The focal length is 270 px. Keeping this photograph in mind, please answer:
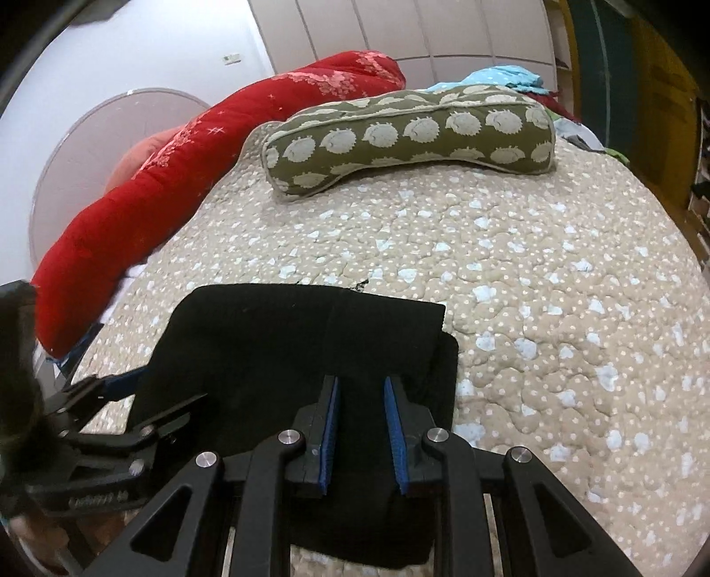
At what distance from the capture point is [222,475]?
62 mm

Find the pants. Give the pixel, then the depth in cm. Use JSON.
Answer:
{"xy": [306, 351], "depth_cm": 14.3}

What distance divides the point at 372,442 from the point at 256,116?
2.193 ft

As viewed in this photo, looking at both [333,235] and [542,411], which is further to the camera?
[333,235]

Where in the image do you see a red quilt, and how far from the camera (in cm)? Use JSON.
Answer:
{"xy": [187, 178], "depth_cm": 41.6}

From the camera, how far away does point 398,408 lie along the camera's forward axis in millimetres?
96

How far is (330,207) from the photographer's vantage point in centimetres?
31.0

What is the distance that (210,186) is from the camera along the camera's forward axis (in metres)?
0.468

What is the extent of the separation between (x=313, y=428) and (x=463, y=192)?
0.912 feet

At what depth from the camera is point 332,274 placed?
228 millimetres

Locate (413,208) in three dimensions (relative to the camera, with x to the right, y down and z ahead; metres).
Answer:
(0.060, -0.110, 0.267)

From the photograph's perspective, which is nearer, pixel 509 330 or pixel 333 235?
pixel 509 330

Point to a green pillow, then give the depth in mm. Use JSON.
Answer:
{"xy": [413, 138], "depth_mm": 267}

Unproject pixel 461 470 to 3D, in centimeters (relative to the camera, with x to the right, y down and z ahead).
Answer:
(2.8, 4.2, 6.1)

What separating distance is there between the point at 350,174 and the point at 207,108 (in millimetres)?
1690

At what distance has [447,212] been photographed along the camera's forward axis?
0.249m

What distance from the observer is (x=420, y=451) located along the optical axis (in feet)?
0.242

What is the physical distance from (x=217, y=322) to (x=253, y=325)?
0.029m

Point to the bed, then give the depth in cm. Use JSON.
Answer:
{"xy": [555, 289], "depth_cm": 15.9}

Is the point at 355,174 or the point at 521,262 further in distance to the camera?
the point at 355,174

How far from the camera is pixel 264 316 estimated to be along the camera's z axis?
15.4 centimetres
